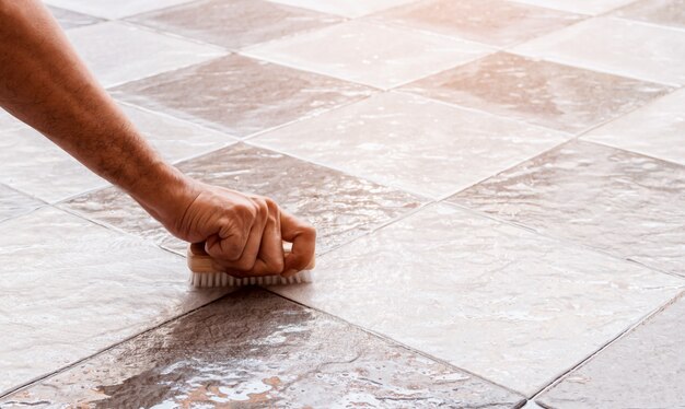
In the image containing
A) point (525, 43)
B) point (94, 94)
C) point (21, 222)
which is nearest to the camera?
point (94, 94)

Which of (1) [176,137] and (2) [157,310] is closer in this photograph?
(2) [157,310]

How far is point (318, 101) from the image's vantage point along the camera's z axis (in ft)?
7.21

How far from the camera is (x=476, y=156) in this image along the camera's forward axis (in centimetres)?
190

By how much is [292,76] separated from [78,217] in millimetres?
808

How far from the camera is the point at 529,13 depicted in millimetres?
2871

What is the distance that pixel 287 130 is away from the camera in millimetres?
2031

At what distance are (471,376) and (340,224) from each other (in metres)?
0.46

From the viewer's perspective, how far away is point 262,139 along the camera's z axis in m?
1.98

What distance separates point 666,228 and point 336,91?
2.78 ft

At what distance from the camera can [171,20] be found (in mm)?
2801

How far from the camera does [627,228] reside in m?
1.62

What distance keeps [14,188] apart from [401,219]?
628 millimetres

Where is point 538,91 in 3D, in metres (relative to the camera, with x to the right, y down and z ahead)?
(0.41, -0.23, 2.26)

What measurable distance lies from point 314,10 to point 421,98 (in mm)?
789

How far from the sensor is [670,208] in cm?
169

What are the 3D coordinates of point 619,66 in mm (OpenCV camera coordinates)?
(612, -306, 2418)

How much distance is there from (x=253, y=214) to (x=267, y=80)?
95 cm

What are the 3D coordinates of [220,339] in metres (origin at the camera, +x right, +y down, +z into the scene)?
(-0.15, 0.16, 1.31)

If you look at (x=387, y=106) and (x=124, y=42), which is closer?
(x=387, y=106)

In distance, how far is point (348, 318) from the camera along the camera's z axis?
136 cm

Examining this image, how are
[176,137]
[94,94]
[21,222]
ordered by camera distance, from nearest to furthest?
[94,94]
[21,222]
[176,137]

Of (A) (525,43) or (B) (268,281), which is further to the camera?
(A) (525,43)
